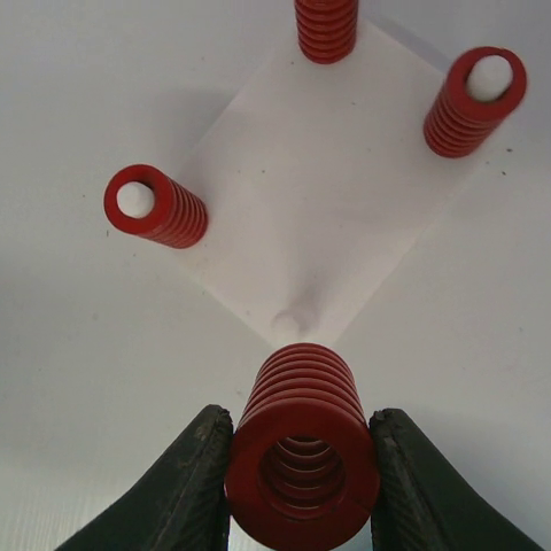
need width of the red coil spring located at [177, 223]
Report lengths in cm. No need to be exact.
3 cm
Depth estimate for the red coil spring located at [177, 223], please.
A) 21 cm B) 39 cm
A)
